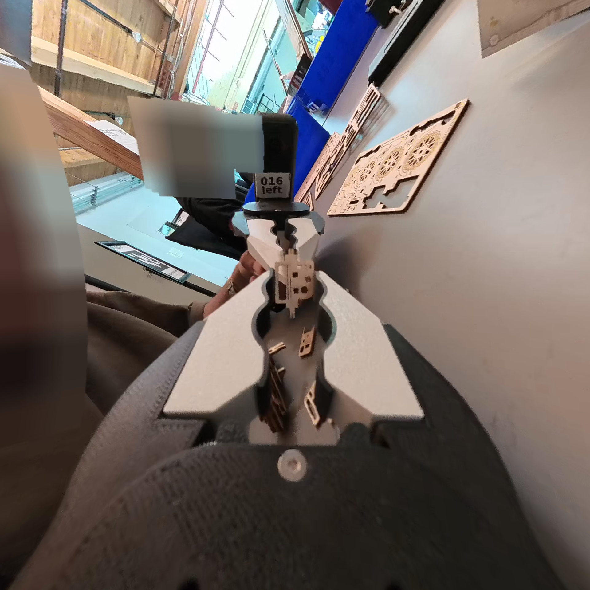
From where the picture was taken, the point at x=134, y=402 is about 7cm away.
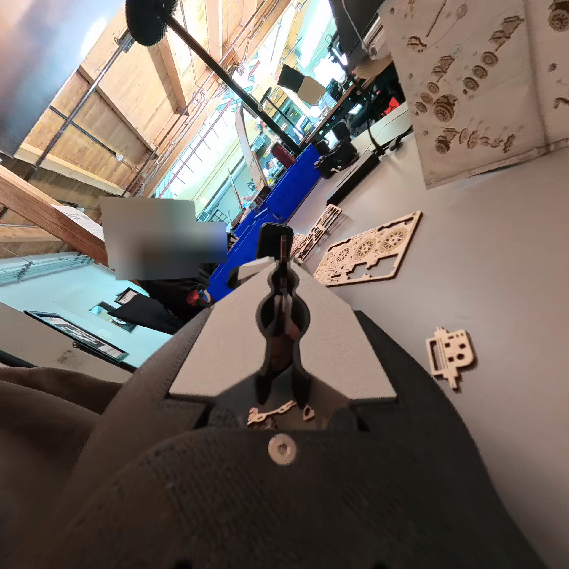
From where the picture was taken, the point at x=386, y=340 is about 8cm away.
